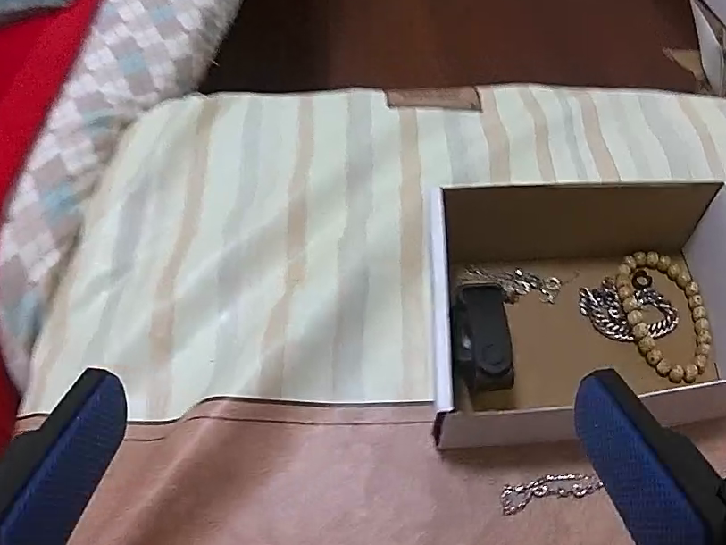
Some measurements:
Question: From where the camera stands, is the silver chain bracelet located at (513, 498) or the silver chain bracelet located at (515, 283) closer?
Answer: The silver chain bracelet located at (513, 498).

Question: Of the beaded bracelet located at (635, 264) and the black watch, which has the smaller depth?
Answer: The black watch.

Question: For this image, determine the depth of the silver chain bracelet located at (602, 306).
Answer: 302 millimeters.

